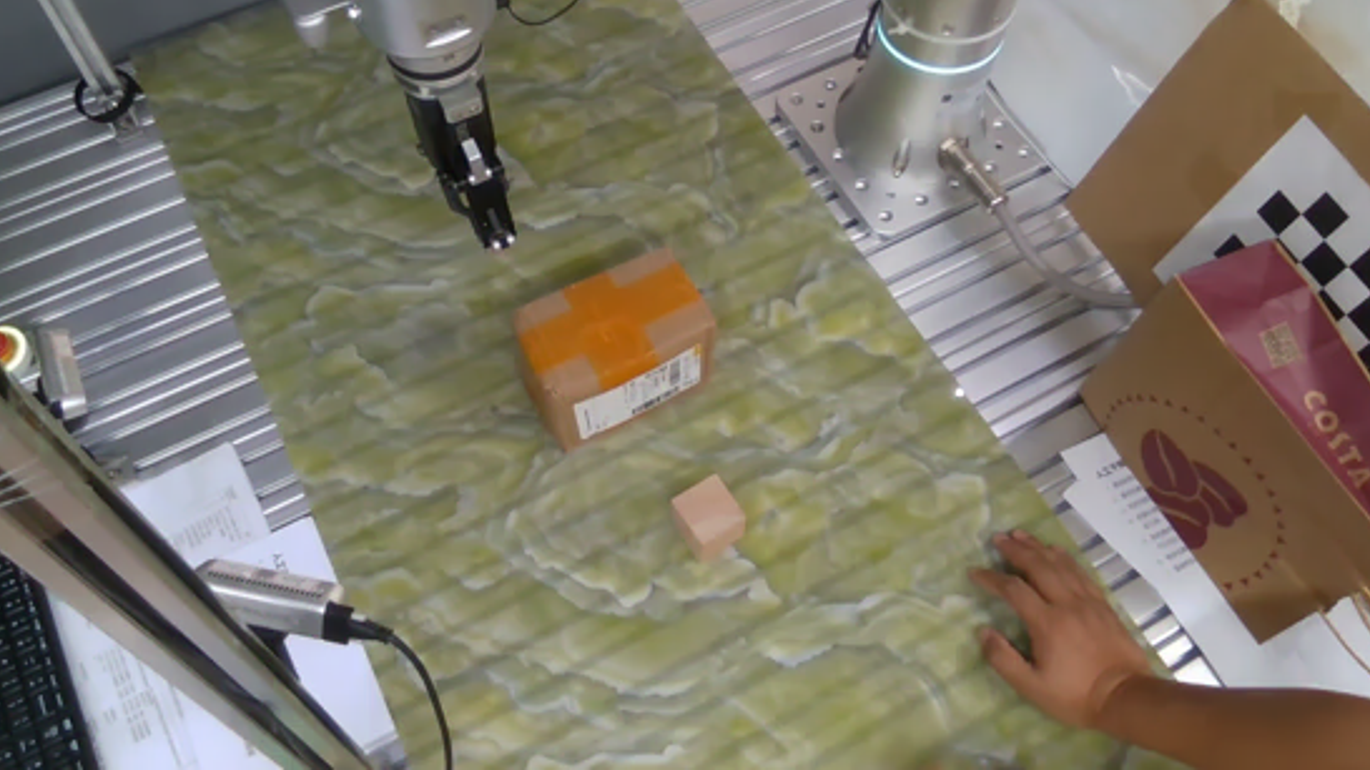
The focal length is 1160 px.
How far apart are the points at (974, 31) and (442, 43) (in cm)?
53.4
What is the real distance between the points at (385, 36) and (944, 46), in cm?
55.5
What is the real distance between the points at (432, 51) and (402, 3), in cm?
4.5
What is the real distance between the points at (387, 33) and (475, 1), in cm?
6.2
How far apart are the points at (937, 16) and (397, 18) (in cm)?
53.1
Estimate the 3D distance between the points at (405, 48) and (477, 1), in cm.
5.8
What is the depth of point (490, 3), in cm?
78.5
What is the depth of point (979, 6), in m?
1.042
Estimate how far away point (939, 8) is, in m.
1.050
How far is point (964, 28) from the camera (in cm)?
106.5
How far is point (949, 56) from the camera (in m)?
1.096
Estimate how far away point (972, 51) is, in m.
1.094
